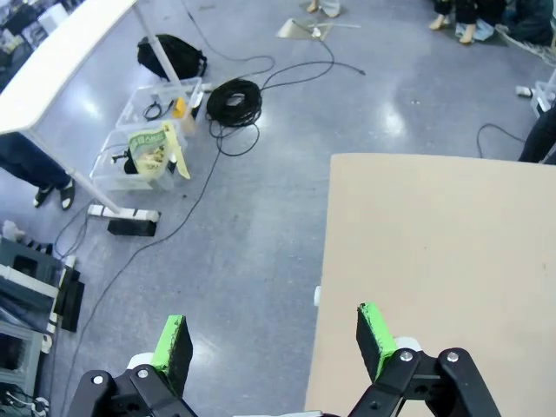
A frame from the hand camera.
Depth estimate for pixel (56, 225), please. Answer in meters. Approx. 1.838 meters.
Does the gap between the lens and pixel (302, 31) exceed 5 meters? No.
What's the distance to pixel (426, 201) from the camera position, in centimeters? Approx. 39.6 centimeters.
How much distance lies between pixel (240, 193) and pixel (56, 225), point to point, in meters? Approx. 1.369 meters.
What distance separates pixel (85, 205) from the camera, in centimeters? Approx. 183.9 centimeters.
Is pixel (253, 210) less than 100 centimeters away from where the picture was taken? No.
